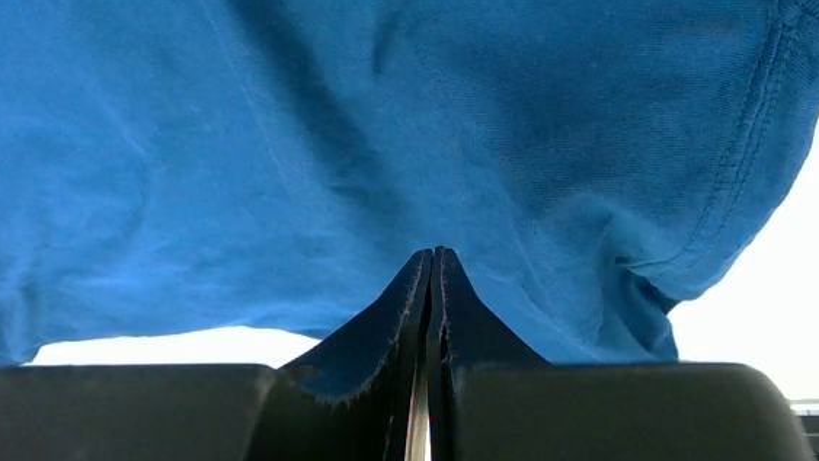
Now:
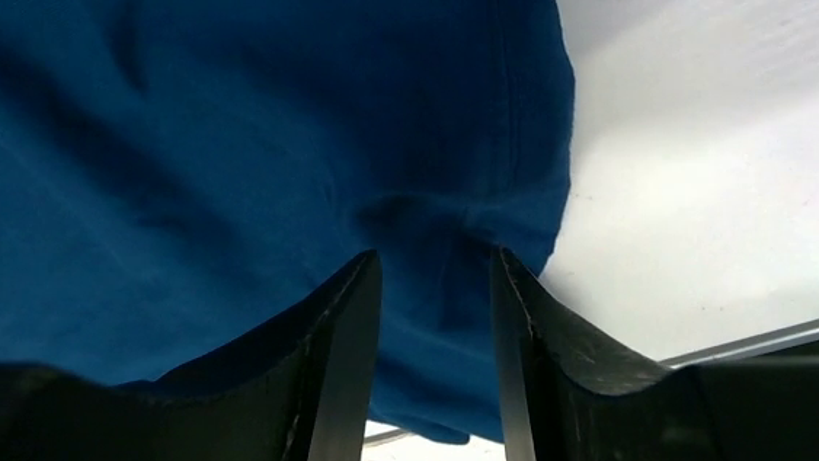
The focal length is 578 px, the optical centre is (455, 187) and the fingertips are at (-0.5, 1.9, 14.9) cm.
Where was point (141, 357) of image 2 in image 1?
[273, 299]
